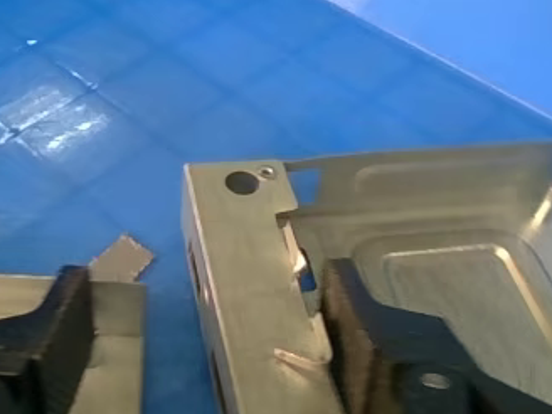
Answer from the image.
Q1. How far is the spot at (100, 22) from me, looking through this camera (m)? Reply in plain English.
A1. The distance from the camera to the spot at (100, 22) is 0.340 m.

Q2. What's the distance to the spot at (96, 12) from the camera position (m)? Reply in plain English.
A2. The estimated depth of the spot at (96, 12) from the camera is 0.345 m.

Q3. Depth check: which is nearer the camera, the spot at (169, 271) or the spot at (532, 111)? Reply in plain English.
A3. Between the spot at (532, 111) and the spot at (169, 271), the nearer to the camera turns out to be the spot at (169, 271).

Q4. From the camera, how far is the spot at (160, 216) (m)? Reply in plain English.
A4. The spot at (160, 216) is at a depth of 0.265 m.

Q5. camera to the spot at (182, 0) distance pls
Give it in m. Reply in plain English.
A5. The z-distance from the camera to the spot at (182, 0) is 0.360 m.

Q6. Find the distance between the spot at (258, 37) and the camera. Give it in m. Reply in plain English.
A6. The camera depth at the spot at (258, 37) is 0.346 m.

